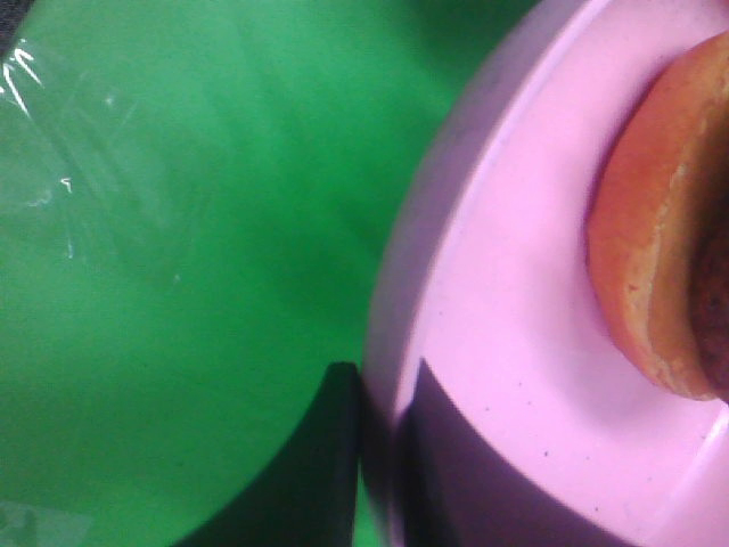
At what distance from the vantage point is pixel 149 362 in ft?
0.71

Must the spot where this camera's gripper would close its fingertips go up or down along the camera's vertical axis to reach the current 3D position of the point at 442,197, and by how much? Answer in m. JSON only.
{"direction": "up", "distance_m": 0.040}

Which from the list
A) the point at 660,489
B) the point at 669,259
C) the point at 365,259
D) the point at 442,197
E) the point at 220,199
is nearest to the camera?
the point at 442,197

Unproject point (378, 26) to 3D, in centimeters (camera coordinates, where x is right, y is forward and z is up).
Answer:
(0.6, 25.0, 9.9)

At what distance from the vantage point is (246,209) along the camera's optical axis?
0.23 metres

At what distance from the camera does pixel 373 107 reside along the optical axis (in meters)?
0.26

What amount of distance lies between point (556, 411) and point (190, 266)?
5.45 inches

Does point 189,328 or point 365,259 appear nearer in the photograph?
point 189,328

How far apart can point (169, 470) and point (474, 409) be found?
5.82 inches

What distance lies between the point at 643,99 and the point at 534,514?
11.8cm

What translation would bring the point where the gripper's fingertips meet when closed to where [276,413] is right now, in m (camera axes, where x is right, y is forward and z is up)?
(-0.041, 0.137, -0.041)

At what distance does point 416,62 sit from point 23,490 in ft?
0.76

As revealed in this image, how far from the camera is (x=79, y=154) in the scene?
0.606 ft

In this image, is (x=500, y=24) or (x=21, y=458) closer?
(x=21, y=458)

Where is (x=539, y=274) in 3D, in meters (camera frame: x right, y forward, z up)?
(0.045, 0.147, -0.005)

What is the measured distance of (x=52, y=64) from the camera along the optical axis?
17.4 cm

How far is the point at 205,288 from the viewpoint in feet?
0.73

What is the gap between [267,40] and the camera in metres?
0.22

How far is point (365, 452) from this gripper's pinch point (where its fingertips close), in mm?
19

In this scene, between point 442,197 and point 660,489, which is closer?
point 442,197

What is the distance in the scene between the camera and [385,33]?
0.25 meters

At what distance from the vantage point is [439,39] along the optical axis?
0.27 m

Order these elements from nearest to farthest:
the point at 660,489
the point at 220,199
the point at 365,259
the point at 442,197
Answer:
the point at 442,197 → the point at 660,489 → the point at 220,199 → the point at 365,259

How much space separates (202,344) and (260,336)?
26 millimetres

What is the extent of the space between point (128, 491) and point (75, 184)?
0.390ft

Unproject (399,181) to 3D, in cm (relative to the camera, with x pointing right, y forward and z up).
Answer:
(1.6, 27.3, 3.4)

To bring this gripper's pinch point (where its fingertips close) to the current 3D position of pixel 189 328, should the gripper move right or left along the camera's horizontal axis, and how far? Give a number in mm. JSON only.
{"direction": "left", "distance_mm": 69}
